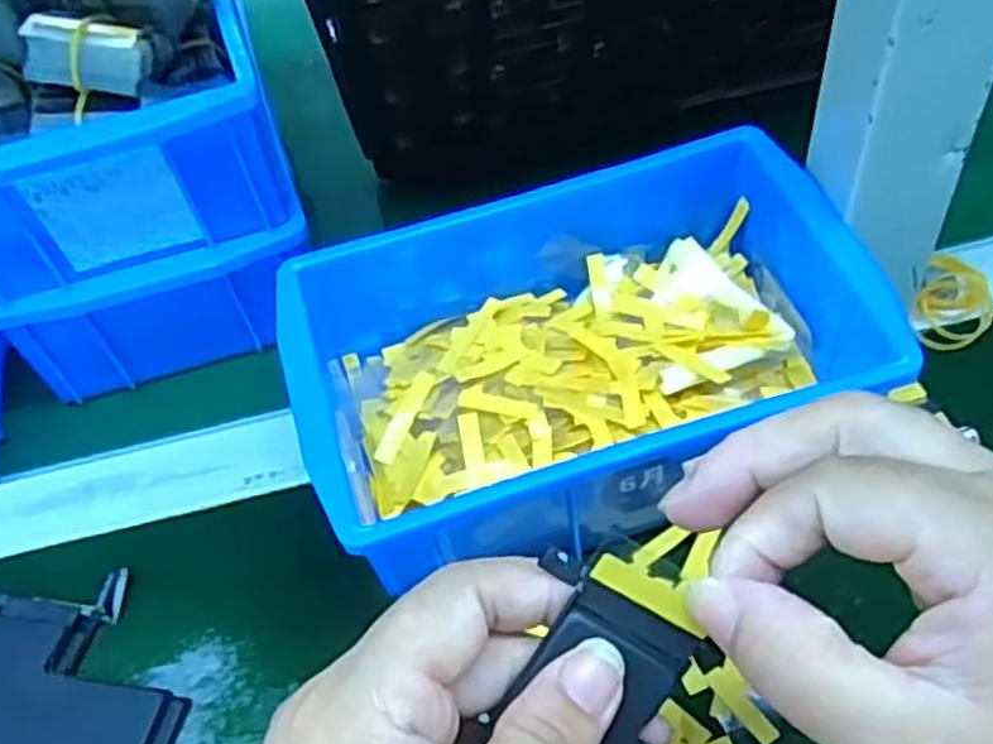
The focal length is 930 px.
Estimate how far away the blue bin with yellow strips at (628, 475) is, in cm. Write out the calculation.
Opposite edges: (302, 460), (894, 288)
True span ≈ 22.9 cm
Span in the image = √((894 - 302)² + (460 - 288)²) = 616 px
Depth = focal length × true span / span in the image = 930 × 22.9 / 616 = 34.6 cm
